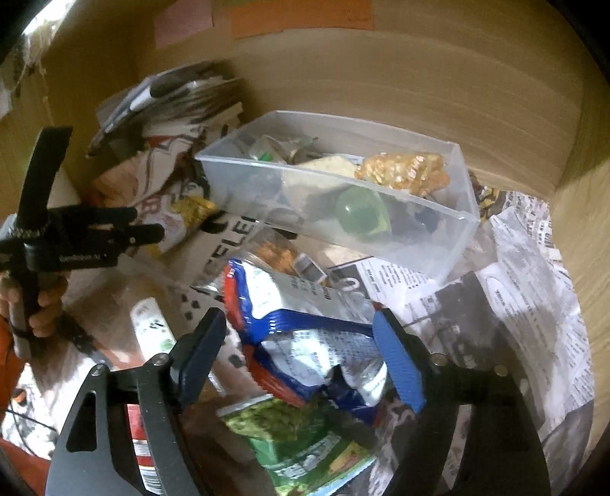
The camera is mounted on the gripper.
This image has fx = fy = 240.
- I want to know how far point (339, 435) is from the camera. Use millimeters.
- 101 mm
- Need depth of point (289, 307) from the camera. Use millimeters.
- 105 mm
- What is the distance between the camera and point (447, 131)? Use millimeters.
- 236 mm
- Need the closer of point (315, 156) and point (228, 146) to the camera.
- point (228, 146)
